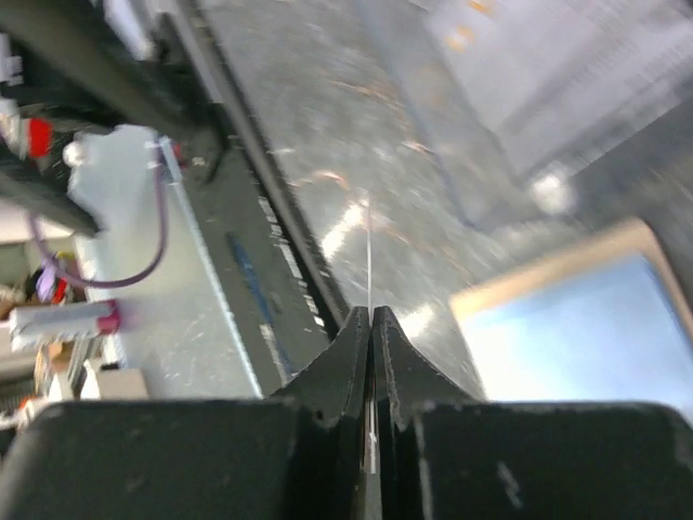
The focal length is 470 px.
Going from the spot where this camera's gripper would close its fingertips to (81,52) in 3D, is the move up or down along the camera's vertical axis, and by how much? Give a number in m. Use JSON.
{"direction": "up", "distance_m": 0.075}

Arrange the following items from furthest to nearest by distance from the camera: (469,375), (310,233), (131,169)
(131,169) → (310,233) → (469,375)

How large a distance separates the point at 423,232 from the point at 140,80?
0.17 m

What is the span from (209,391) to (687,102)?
47.9 centimetres

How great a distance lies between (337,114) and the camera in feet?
1.04

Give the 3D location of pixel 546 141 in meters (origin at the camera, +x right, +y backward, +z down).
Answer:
(0.091, -0.208, -0.054)

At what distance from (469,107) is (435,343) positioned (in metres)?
0.13

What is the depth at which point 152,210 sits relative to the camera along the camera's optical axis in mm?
591

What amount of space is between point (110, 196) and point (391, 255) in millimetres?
585

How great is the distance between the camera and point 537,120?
0.21 meters

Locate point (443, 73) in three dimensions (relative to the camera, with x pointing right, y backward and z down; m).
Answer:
(0.052, -0.248, -0.100)

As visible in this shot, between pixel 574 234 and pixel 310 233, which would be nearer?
pixel 574 234

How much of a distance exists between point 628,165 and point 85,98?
401 millimetres

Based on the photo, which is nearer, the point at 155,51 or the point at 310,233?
the point at 310,233

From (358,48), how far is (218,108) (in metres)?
0.20

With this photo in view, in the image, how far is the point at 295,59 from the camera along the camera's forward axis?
1.147ft

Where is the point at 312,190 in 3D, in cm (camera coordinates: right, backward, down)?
(-2.4, -34.6, -5.1)

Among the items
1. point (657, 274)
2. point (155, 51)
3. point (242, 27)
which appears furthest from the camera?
point (155, 51)

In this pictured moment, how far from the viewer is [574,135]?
0.650 feet

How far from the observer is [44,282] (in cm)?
340.4

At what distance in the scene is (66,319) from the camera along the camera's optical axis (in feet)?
2.24

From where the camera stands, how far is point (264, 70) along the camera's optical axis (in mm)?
382

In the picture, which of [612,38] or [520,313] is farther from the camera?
[520,313]

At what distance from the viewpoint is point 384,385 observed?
0.08 meters

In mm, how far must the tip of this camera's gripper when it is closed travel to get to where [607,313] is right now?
105

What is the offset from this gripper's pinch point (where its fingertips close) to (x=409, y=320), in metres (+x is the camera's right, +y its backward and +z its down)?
(0.030, -0.133, 0.019)

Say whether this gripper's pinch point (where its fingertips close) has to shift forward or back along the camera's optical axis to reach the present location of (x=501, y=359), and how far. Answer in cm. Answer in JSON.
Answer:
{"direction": "forward", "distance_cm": 7.5}
